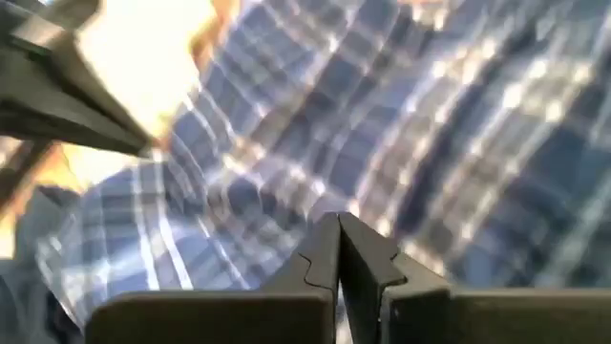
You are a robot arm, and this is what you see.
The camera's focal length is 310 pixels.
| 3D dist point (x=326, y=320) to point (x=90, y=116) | 7.7 inches |
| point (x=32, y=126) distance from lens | 6.7 inches |
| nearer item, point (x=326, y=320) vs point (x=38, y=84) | point (x=326, y=320) |
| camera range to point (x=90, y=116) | 6.9 inches |
